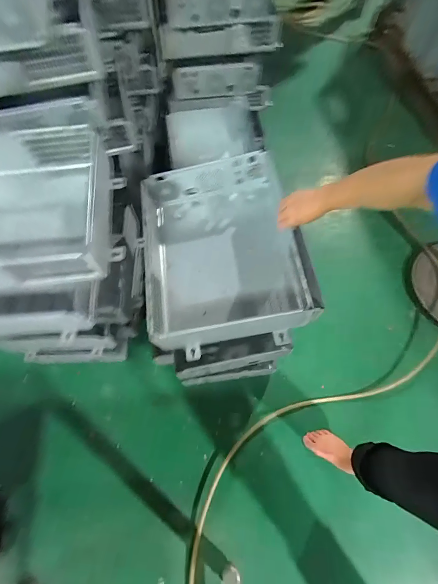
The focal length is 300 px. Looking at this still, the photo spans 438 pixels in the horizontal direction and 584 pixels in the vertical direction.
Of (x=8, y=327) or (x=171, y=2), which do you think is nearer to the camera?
(x=8, y=327)

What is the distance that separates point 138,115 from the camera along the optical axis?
1.13m

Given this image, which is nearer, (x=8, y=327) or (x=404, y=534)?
(x=8, y=327)

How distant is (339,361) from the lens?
3.696 ft

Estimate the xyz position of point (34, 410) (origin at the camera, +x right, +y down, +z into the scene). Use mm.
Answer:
(-603, 387, 996)

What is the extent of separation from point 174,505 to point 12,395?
0.62 metres

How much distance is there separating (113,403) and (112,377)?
3.57 inches

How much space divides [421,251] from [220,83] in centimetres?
101.2

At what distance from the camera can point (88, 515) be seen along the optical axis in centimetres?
92.2

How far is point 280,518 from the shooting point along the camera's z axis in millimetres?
948

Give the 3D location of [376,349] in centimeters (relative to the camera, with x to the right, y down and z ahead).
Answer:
(58.9, 21.4, 113.6)

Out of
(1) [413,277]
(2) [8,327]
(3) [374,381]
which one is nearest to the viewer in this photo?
(2) [8,327]

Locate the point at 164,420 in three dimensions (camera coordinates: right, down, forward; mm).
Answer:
(-198, 465, 1098)

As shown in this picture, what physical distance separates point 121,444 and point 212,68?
130.7 centimetres

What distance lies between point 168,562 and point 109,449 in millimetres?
363

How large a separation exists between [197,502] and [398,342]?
89.0 cm

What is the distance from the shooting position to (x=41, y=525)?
0.89m

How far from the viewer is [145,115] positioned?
3.822ft

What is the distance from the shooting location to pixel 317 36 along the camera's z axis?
66.18 inches

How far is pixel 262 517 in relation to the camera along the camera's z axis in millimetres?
945

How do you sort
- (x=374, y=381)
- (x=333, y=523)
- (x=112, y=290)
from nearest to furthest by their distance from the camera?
(x=112, y=290)
(x=333, y=523)
(x=374, y=381)

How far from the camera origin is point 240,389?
1.09 m

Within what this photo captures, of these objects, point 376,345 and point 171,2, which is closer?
point 171,2
